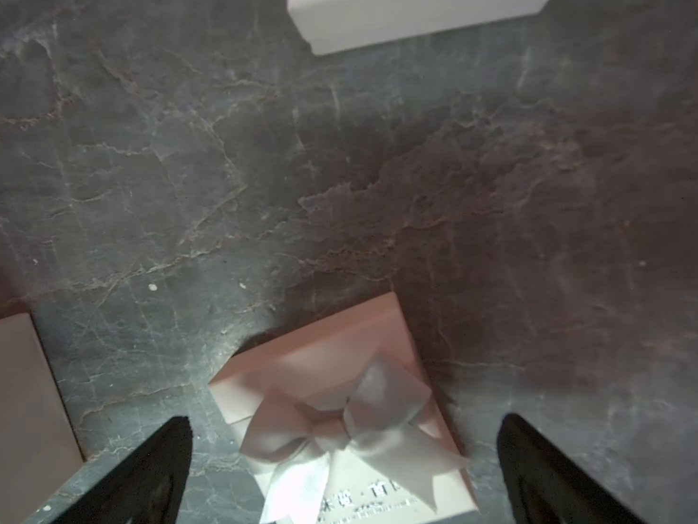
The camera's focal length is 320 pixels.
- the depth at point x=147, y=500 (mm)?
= 79
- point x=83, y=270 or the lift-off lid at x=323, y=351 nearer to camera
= lift-off lid at x=323, y=351
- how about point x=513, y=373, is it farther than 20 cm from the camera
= No.
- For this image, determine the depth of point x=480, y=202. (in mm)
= 114
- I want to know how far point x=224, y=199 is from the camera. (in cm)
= 12.1
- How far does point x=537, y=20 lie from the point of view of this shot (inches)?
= 4.0
